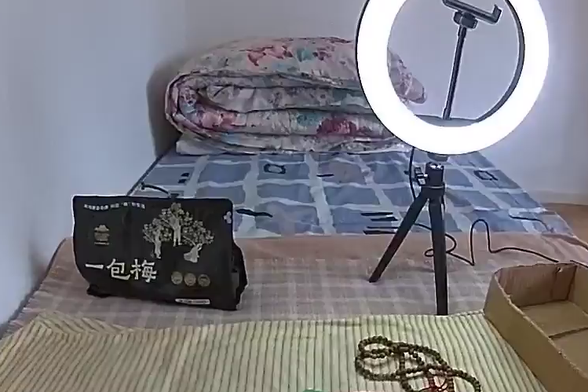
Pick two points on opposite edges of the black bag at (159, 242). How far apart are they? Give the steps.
Actual size ≈ 13.8 cm
Endpoints: (158, 300), (161, 198)
Apparent size = √((161 − 158)² + (300 − 198)²) = 102 px
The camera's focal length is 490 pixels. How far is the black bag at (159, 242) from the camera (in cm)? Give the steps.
Distance from the camera = focal length × actual size / apparent size = 490 × 13.8 / 102 = 66.3 cm
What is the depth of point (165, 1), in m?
1.360
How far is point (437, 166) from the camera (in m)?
0.589
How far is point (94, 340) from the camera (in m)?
0.576
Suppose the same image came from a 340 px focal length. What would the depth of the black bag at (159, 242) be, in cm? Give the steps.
Distance from the camera = focal length × actual size / apparent size = 340 × 13.8 / 102 = 46.0 cm
